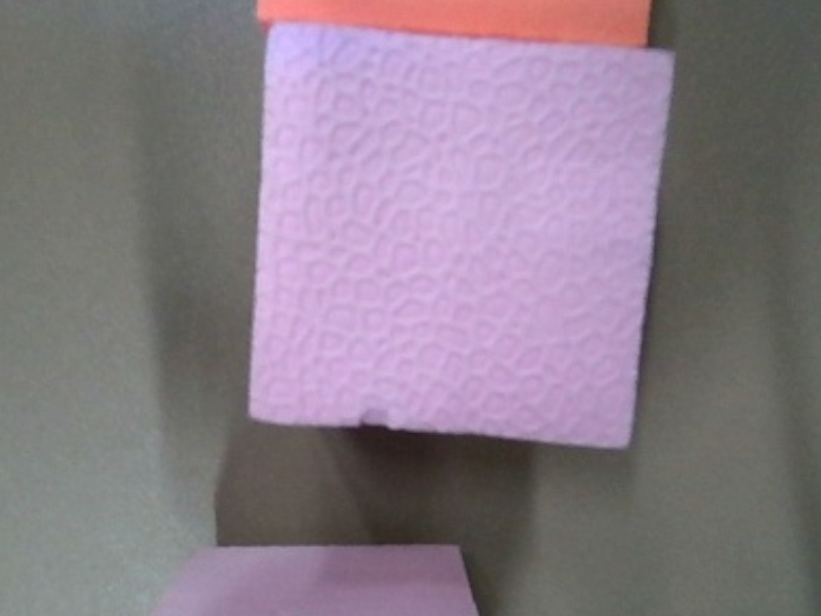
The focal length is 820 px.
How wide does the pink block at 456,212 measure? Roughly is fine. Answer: 0.06 m
